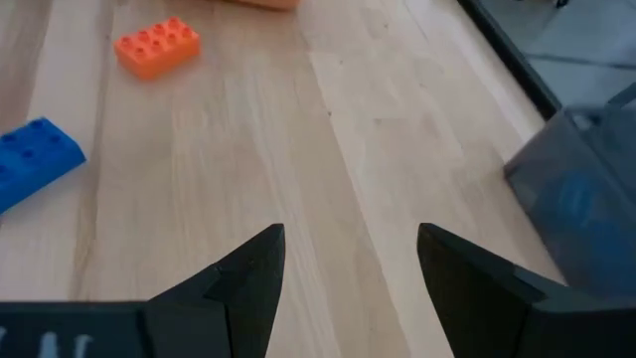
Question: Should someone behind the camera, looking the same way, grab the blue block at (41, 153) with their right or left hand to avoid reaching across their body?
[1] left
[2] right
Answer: 1

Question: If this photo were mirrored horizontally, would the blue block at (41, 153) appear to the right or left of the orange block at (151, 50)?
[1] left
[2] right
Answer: 2

